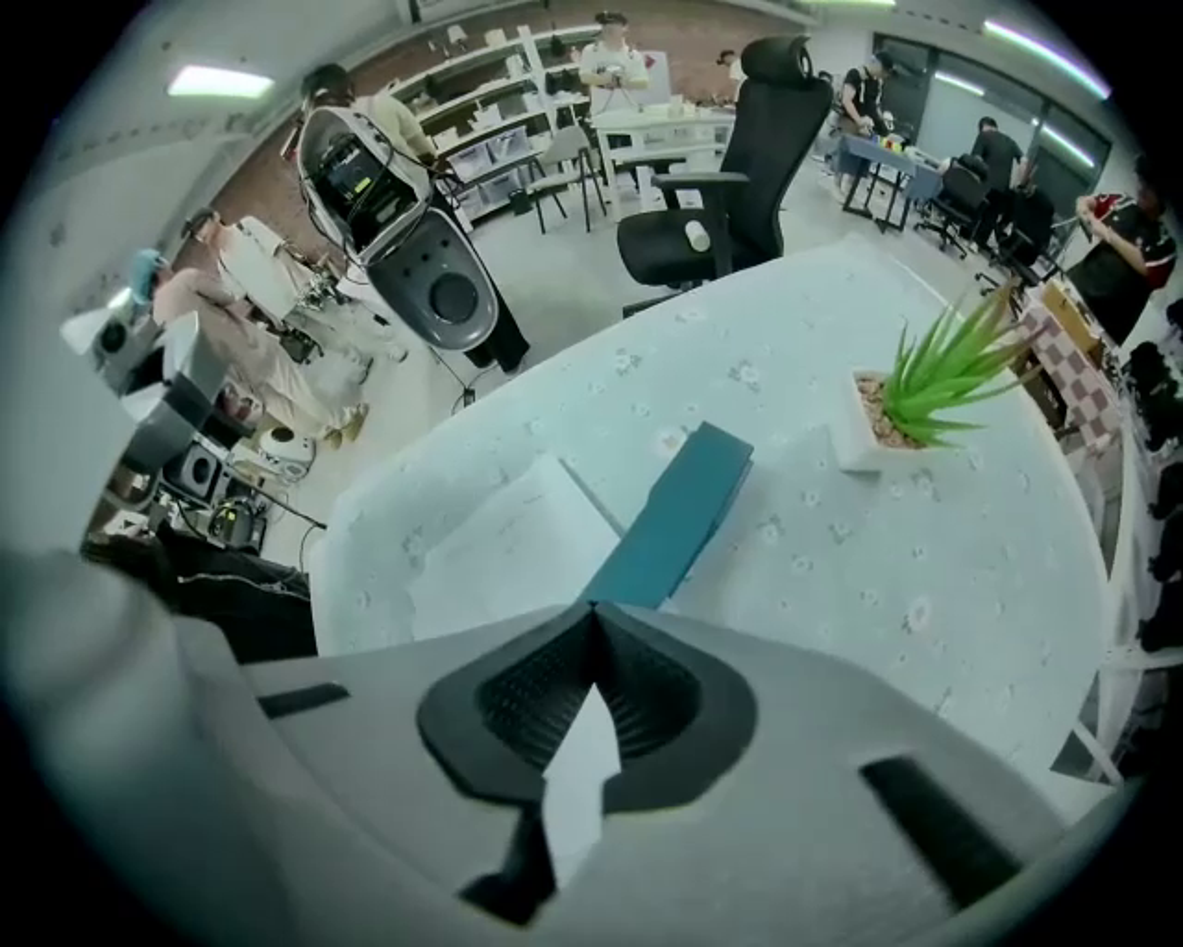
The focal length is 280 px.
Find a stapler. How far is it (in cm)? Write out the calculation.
Location: (673, 509)
Edge pixels: (643, 507), (703, 547)
Apparent size = √((703 - 643)² + (547 - 507)²) = 72 px
Actual size ≈ 3.0 cm
Depth = focal length · actual size / apparent size = 280 · 3.0 / 72 = 11.7 cm
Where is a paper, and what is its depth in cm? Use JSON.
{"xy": [501, 544], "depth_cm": 17.7}
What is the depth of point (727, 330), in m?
0.203
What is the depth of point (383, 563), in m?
0.195
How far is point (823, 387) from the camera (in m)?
0.166
